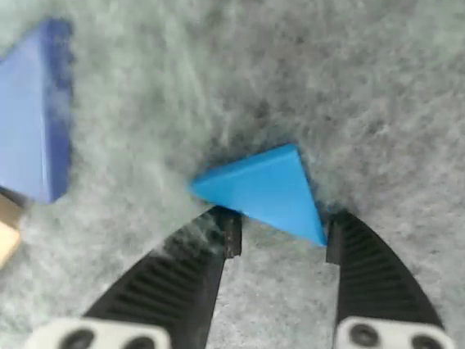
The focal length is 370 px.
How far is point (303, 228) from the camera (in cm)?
11.7
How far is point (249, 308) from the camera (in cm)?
13.9
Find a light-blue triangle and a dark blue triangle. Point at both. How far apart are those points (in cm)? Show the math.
Light-blue triangle: pixel (264, 185), depth ≈ 11.2 cm
Dark blue triangle: pixel (35, 72), depth ≈ 10.3 cm
Gap across the image ≈ 7.1 cm
Depth gap = 11.2 − 10.3 = 0.9 cm
Straight-line distance = √(gap across the image² + depth gap²) = √(7.1² + 0.9²) = 7.2 cm
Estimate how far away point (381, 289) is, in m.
0.09
